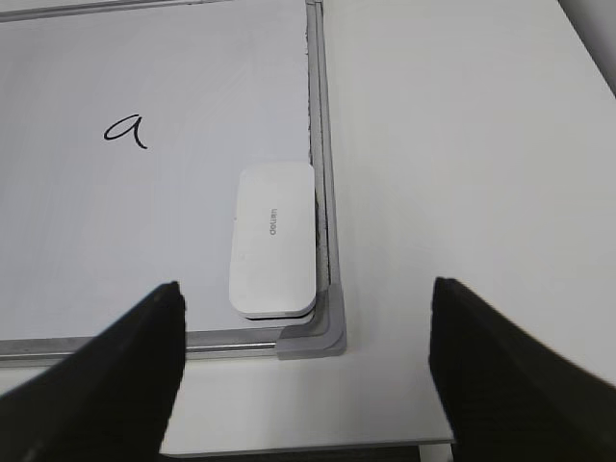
From the image, the width of the eraser is estimated at 6 centimetres.
Along the camera's viewing axis, the eraser is 35 centimetres out.
